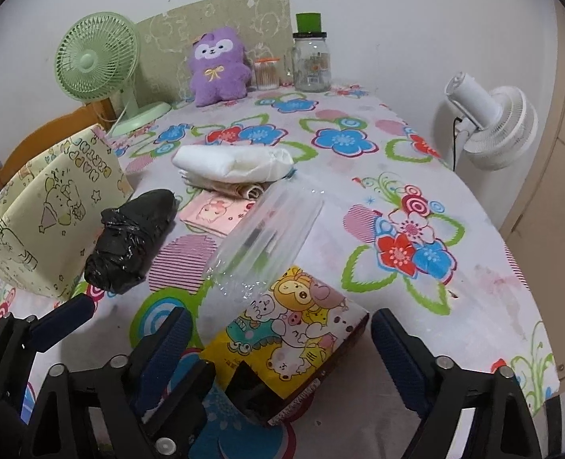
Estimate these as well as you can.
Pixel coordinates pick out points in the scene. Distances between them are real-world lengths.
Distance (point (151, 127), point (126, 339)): 18.3 inches
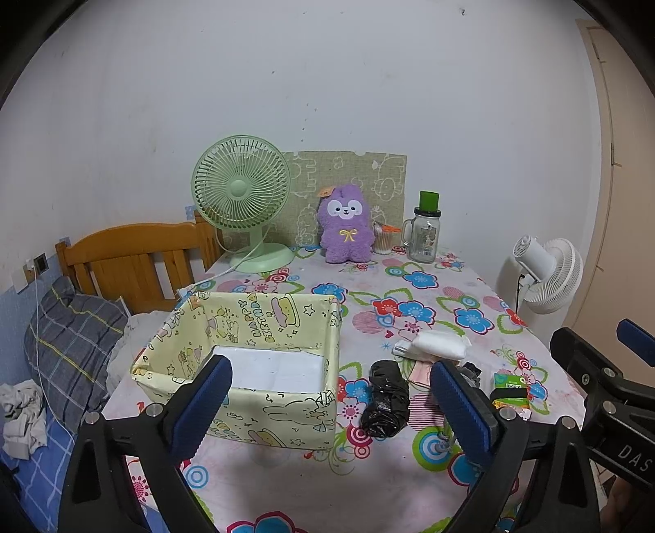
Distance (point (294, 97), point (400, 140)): 13.0 inches
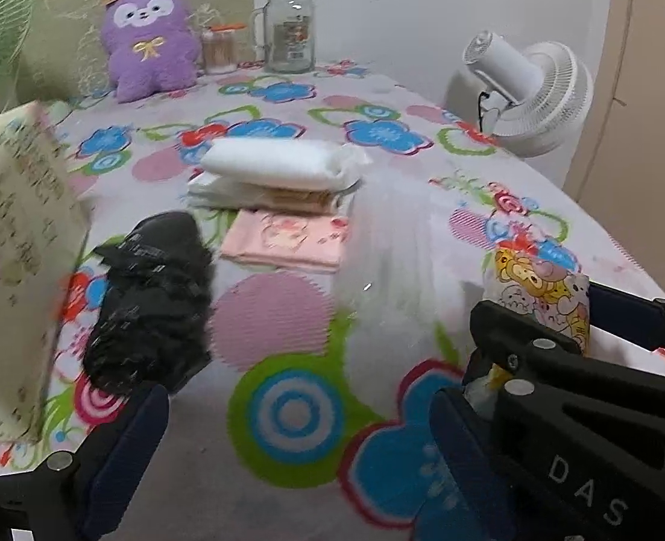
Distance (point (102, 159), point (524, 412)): 14.4 inches
